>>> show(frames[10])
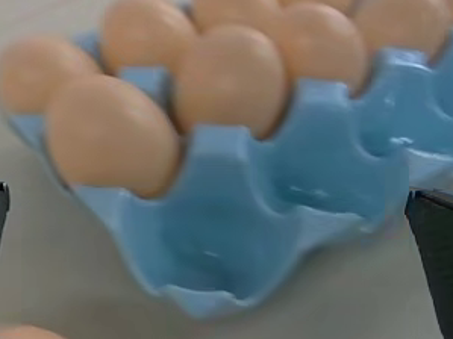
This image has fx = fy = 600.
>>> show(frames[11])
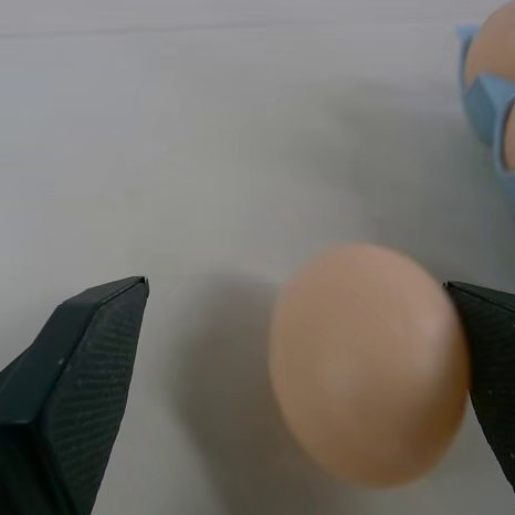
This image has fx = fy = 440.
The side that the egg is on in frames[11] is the right.
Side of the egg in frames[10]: left.
